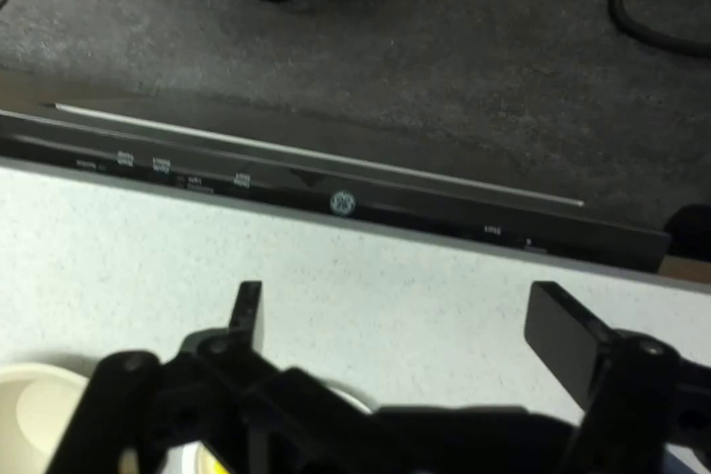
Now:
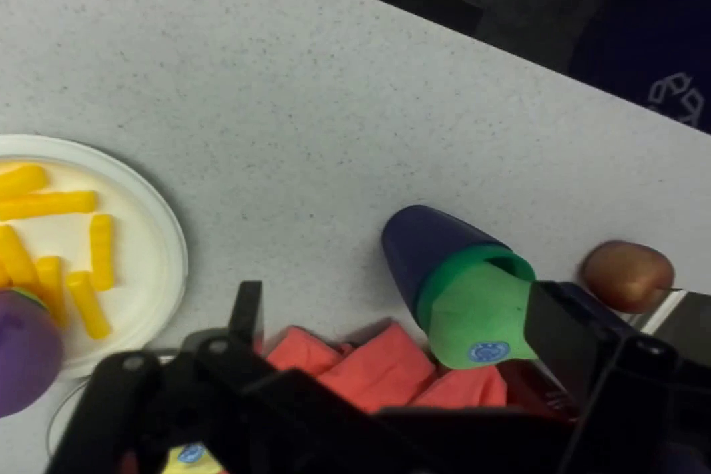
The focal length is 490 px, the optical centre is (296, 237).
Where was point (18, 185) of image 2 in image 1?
hidden
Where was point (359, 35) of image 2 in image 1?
hidden
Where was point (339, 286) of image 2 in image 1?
out of view
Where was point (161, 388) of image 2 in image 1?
on the gripper
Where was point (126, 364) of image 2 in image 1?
on the gripper
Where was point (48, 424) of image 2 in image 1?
out of view
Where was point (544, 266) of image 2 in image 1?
out of view
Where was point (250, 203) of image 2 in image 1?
hidden
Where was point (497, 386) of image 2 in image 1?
out of view
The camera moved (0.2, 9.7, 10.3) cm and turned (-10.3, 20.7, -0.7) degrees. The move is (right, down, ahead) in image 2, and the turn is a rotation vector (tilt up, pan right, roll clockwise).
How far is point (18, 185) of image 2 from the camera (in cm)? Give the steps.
In image 1: hidden, so can't triangulate
Estimated depth ≈ 27.7 cm
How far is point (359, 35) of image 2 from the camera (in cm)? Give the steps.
In image 1: hidden, so can't triangulate
Estimated depth ≈ 29.9 cm
